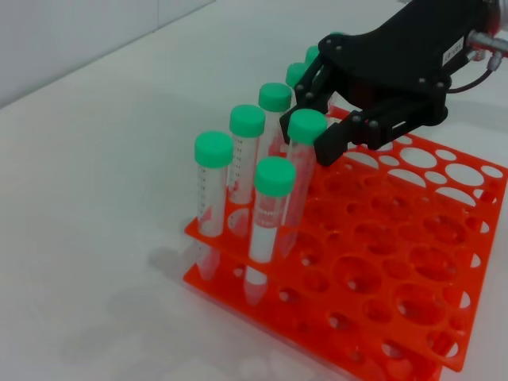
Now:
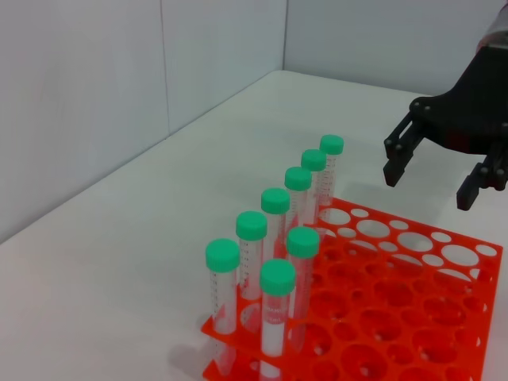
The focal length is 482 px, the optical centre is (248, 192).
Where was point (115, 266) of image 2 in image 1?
[93, 162]
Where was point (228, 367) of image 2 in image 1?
[211, 271]
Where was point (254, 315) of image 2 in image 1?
[242, 221]
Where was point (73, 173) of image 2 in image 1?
[48, 58]
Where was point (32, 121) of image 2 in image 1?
out of view
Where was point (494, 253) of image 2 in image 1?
[500, 175]
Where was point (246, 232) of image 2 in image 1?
[241, 128]
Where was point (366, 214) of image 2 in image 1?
hidden
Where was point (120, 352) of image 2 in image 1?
[95, 249]
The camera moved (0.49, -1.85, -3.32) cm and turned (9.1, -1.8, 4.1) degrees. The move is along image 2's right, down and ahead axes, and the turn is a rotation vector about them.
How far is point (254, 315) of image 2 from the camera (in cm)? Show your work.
Same point in image 1: (242, 221)
Lens distortion: small
Corrected for the turn = (242, 221) rotated by (-9.1, 1.8, -4.1) degrees = (262, 299)
Parallax in y = 299 - 315 = -16 px
Pixels from centre = 299 - 192 = 107 px
Depth = (focal length × move down - pixels from centre × move ahead) / parallax = (482 × (-1.85) - 107 × (-3.32)) / (-16) = (-891.7 - (-355.24)) / (-16) = -536.46 / (-16) = 33.5 cm
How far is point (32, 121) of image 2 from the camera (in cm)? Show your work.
Same point in image 1: out of view, so can't triangulate
Depth by eye ≈ 46.1 cm
